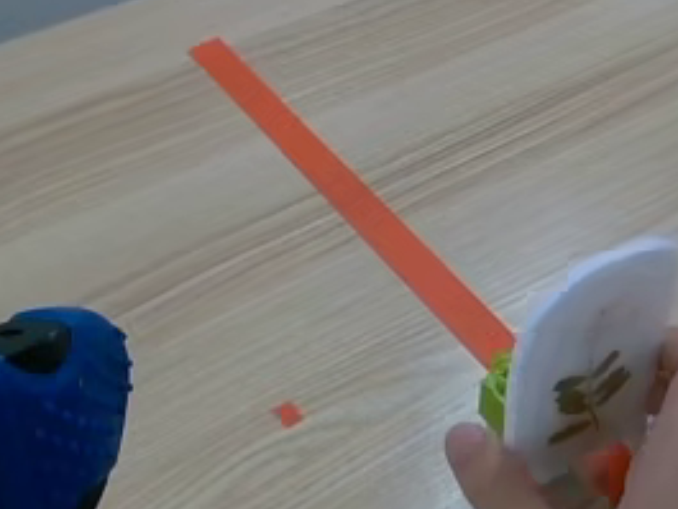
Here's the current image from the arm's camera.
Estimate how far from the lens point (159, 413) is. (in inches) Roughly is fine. Roughly 15 inches.
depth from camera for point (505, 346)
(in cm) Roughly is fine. Roughly 38 centimeters.
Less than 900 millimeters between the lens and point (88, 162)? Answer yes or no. Yes.
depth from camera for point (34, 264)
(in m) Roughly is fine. Roughly 0.43 meters.
